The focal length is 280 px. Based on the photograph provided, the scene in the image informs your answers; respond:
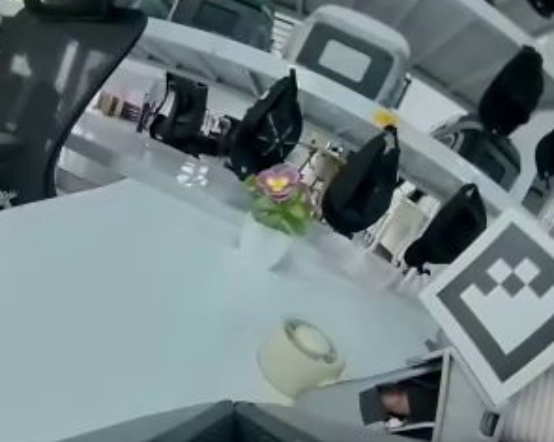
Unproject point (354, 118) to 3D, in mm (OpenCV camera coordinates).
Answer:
(199, -260, 718)

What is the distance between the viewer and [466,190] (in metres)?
0.656

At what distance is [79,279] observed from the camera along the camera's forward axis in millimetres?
201

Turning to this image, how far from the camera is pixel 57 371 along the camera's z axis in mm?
120

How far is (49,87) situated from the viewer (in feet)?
1.676

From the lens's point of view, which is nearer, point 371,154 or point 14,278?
point 14,278

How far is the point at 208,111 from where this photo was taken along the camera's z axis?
1.673 m

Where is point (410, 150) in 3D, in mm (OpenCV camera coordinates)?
(344, -184, 717)

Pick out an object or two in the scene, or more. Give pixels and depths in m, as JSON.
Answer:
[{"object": "fan", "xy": [298, 349], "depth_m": 0.206}]

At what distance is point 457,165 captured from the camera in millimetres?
674

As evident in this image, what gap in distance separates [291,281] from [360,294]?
0.185 meters

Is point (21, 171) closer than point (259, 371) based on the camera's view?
No

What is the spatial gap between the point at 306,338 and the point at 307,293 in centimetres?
20.7

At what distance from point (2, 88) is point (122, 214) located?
613 mm

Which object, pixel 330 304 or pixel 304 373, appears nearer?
pixel 304 373

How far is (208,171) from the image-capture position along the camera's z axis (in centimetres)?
108.8

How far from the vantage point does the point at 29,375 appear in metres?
0.106

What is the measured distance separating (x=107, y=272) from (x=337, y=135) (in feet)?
3.691
